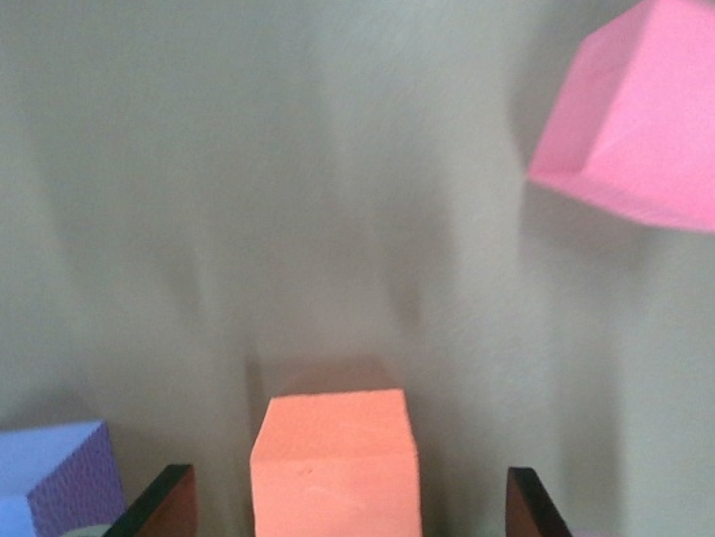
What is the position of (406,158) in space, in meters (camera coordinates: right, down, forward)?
(0.021, -0.046, 0.223)

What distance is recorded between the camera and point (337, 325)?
23.3 cm

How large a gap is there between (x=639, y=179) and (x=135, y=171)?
0.627 ft

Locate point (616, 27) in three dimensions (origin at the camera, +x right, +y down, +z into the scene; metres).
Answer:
(0.091, -0.085, 0.185)

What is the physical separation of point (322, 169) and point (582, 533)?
0.21m

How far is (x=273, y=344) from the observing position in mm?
234

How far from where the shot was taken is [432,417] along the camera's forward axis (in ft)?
0.79

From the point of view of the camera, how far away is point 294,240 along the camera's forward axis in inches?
8.97

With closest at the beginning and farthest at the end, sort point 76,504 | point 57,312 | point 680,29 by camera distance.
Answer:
point 680,29
point 76,504
point 57,312

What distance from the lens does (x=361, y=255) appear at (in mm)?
229

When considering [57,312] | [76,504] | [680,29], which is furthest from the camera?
[57,312]

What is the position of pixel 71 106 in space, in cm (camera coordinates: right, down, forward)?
(-11.5, -6.5, 22.0)

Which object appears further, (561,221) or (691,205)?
(561,221)

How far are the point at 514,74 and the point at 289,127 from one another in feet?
0.31

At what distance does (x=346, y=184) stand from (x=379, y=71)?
0.155 ft

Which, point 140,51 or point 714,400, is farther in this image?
point 714,400

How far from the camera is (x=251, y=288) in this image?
9.08 inches

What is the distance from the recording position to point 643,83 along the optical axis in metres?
0.16

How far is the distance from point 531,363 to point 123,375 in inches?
7.23

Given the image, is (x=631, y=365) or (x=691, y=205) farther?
(x=631, y=365)

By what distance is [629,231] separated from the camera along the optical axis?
8.93 inches

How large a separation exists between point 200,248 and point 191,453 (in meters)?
0.10

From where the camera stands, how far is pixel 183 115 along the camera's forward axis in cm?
22.1
